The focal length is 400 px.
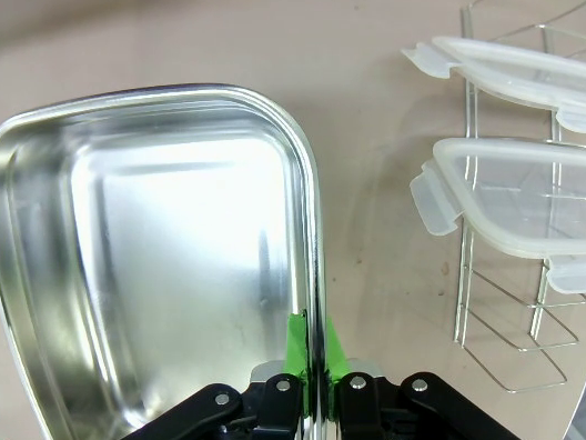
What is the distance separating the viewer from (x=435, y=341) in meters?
0.347

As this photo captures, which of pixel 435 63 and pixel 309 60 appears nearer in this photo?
pixel 435 63

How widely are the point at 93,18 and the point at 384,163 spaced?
0.929 feet

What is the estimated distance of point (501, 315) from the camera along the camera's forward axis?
341 mm

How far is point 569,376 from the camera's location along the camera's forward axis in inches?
14.04

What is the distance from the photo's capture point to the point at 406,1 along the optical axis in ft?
0.951

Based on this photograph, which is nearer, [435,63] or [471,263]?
[435,63]

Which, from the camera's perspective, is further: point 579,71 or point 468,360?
point 468,360

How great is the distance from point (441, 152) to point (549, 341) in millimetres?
249

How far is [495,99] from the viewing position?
0.995 ft

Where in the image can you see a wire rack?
(508, 318)

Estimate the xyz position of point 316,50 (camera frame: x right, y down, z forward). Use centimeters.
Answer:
(1.9, -13.4, 30.0)

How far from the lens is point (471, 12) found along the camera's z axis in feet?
0.949

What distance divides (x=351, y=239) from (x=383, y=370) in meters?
0.132

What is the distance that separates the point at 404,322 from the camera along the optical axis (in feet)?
1.126

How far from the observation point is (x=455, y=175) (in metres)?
0.231

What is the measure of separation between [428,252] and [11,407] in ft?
1.695

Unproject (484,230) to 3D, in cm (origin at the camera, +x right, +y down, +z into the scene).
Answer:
(9.6, 0.5, 18.7)

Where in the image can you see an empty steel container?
(143, 263)
